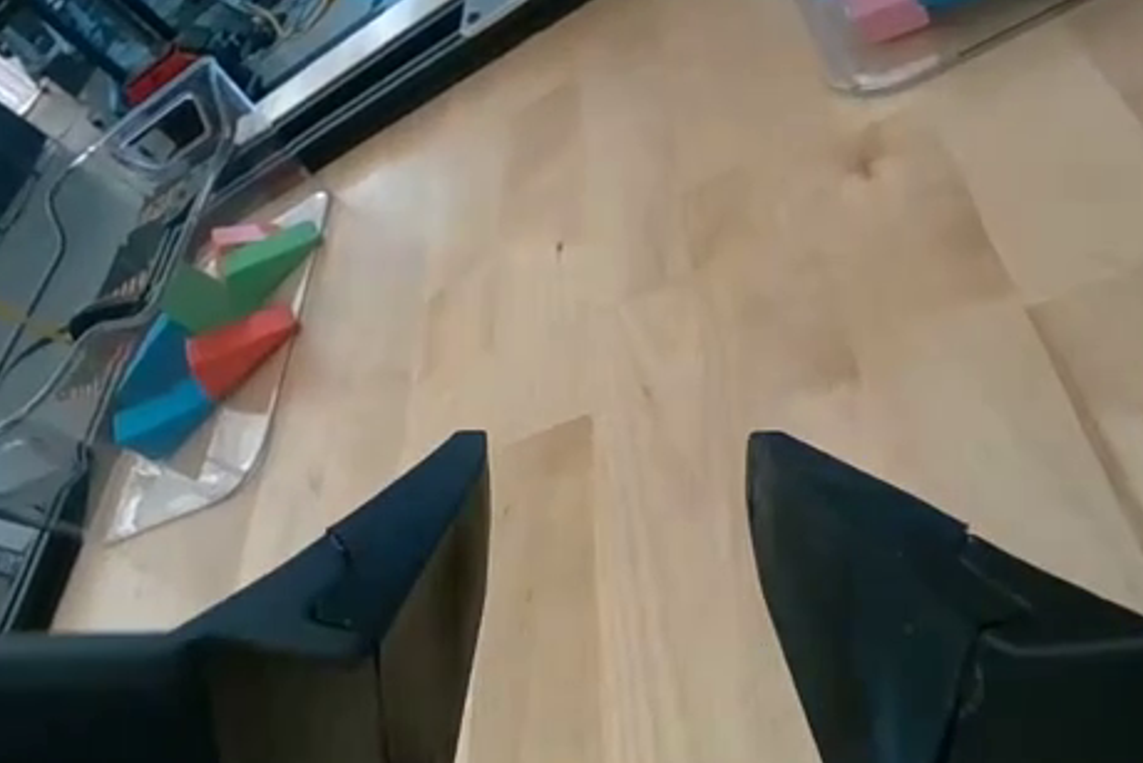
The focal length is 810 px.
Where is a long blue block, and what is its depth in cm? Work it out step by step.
Location: (155, 426)
Edge pixels: (122, 445), (210, 403)
Apparent span = sqrt((210 - 122)^2 + (445 - 403)^2) = 98 px
True span ≈ 5.4 cm
Depth = focal length * true span / apparent span = 810 * 5.4 / 98 = 44.6 cm
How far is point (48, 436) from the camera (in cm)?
36.2
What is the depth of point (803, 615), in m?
0.094
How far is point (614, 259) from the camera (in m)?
0.334
